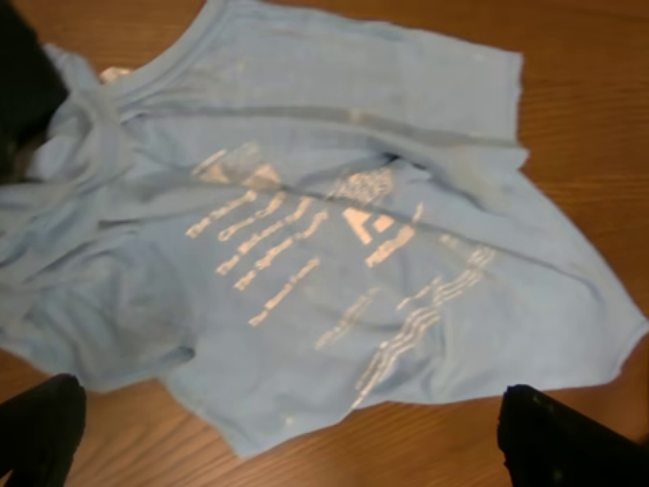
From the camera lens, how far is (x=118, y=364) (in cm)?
33.1

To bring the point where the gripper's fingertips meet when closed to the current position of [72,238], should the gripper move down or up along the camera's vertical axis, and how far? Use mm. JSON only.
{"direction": "up", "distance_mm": 37}

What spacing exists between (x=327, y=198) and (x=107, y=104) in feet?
0.690

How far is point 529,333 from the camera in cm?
52.7

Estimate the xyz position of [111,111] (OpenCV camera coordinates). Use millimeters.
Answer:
(-124, -77, 247)

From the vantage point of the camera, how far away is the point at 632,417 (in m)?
0.617

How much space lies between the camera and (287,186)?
15.36 inches

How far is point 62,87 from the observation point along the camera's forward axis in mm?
227

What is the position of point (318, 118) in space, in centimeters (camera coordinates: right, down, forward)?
(-0.6, -11.4, 40.2)

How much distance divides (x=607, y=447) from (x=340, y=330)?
1.158 ft

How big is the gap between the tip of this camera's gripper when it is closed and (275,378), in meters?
0.309

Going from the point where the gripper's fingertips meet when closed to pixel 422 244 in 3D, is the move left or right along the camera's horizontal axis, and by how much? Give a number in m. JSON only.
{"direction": "right", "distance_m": 0.107}

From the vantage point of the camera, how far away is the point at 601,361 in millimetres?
584

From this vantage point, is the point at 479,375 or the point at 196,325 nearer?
the point at 196,325

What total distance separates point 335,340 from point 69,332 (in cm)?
22.6

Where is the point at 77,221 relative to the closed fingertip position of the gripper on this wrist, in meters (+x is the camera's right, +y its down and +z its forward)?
(-0.136, -0.047, 0.150)

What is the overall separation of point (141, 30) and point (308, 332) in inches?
11.34

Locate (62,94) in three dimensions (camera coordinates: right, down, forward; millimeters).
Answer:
(-141, -81, 227)

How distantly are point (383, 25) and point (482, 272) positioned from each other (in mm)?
277

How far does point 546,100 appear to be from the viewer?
533 mm

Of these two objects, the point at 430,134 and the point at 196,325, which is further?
the point at 430,134

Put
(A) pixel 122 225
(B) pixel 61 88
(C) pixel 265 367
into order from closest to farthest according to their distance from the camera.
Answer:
(B) pixel 61 88 → (A) pixel 122 225 → (C) pixel 265 367

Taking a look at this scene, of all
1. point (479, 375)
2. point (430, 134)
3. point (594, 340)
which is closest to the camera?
point (430, 134)

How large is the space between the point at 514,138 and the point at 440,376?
278 mm

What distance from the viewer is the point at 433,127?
1.511 ft

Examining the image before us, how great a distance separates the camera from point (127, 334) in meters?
0.333

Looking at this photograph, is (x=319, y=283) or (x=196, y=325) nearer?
(x=196, y=325)
